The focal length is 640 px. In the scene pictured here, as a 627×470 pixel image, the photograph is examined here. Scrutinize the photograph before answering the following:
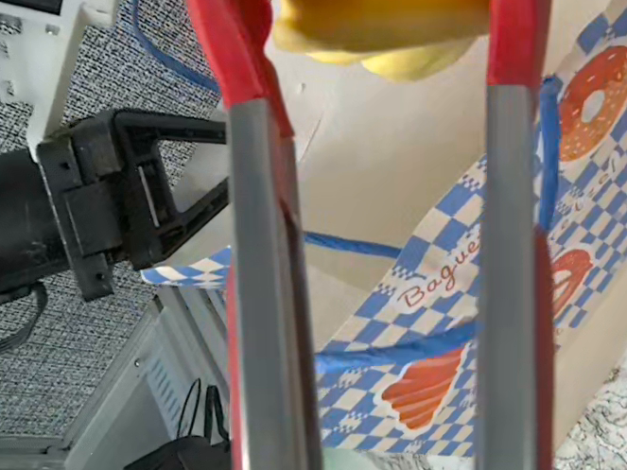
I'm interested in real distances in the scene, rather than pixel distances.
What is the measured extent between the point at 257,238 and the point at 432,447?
290mm

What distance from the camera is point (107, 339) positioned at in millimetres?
807

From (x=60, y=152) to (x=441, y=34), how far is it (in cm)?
21.1

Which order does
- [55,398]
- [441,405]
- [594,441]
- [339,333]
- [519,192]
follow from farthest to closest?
[55,398]
[594,441]
[441,405]
[339,333]
[519,192]

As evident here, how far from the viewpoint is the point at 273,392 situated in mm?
80

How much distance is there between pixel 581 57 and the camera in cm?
20.3

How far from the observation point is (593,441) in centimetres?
42.3

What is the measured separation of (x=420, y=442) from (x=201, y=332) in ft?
1.43

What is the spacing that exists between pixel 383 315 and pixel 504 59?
0.17m

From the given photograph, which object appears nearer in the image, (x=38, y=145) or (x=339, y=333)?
(x=339, y=333)

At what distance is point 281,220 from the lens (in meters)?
0.08

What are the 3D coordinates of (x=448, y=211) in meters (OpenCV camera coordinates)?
(0.049, -0.008, 0.223)

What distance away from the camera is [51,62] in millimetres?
289

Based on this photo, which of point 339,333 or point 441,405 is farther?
point 441,405

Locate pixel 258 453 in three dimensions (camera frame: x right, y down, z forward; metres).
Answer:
(-0.006, 0.024, 0.080)

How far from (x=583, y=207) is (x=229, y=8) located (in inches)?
8.67

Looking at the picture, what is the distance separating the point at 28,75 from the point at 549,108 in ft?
0.73

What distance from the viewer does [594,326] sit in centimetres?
35.7

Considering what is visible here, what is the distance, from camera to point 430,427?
1.072 feet

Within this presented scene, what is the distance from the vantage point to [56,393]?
821mm

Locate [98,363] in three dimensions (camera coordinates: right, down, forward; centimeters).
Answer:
(-24.7, 13.7, 82.1)

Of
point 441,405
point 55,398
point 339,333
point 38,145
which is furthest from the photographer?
point 55,398
